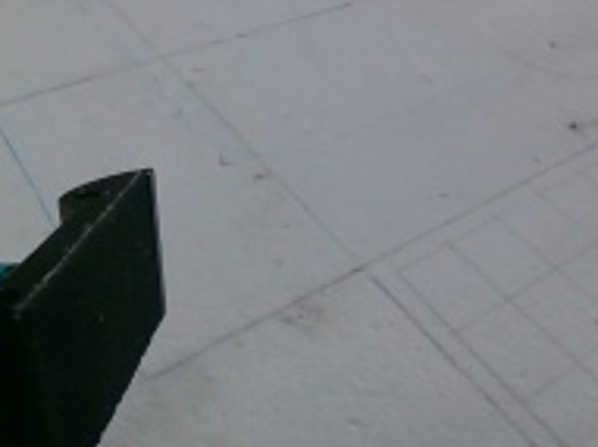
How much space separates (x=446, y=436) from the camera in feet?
0.512

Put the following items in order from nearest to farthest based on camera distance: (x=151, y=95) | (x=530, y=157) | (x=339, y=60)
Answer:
(x=530, y=157)
(x=151, y=95)
(x=339, y=60)

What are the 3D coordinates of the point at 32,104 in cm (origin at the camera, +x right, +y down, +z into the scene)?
(-9.4, -4.3, 24.6)

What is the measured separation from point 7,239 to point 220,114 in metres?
0.084

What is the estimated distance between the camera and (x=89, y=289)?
8.1cm

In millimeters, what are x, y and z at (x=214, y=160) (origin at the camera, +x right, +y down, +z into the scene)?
(-27, -21, 225)

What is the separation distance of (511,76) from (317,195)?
0.358 ft

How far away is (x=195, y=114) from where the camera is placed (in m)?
0.244

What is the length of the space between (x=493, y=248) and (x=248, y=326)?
0.075 metres

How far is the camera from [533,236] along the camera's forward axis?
7.96 inches

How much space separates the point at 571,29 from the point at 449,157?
0.120 metres

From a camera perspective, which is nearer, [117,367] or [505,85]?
[117,367]

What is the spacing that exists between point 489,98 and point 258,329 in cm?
13.7

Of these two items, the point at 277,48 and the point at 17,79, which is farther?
the point at 277,48

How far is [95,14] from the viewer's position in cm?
29.5

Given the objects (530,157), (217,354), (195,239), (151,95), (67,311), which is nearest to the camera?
(67,311)

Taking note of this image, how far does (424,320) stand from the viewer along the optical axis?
0.589 feet

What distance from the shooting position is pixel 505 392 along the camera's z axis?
0.164m

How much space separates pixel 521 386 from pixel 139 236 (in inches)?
4.31

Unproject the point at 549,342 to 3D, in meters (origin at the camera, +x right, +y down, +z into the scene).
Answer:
(0.065, 0.031, 0.175)

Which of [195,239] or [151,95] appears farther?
[151,95]

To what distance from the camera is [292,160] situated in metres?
0.226

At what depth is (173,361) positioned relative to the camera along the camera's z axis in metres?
0.170
